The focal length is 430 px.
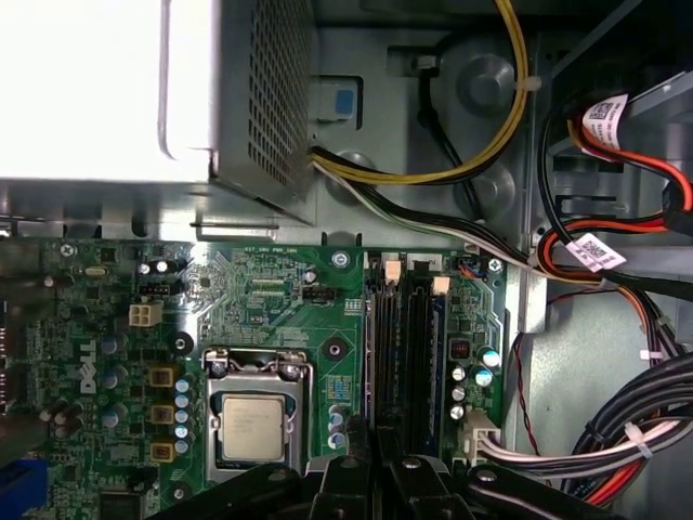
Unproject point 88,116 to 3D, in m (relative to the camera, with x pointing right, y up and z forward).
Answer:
(-0.038, 0.022, 0.063)

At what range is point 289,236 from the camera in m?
0.21

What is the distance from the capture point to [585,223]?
0.16 metres

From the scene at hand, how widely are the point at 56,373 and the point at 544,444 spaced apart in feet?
0.82

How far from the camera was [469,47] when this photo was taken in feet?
0.68

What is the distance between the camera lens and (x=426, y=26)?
0.678 ft

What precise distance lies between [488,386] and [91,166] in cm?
18.6

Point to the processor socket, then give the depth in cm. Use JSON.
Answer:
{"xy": [255, 426], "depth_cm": 20.3}

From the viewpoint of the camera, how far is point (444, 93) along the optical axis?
0.687ft

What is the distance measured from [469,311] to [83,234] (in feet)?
0.64

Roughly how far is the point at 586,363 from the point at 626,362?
0.02 m

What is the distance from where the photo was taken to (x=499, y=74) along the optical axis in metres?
0.21

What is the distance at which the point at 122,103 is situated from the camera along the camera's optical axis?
6.2 cm

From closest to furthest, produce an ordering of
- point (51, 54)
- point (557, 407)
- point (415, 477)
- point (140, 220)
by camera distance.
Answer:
1. point (51, 54)
2. point (415, 477)
3. point (140, 220)
4. point (557, 407)

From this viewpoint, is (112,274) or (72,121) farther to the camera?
(112,274)

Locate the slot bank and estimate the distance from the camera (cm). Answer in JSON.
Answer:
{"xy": [439, 359], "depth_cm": 19.1}

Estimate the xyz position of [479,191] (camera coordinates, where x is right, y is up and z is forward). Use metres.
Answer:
(0.066, 0.037, 0.211)

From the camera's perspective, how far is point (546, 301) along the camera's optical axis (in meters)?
0.21

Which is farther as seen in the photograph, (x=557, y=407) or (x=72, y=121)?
(x=557, y=407)
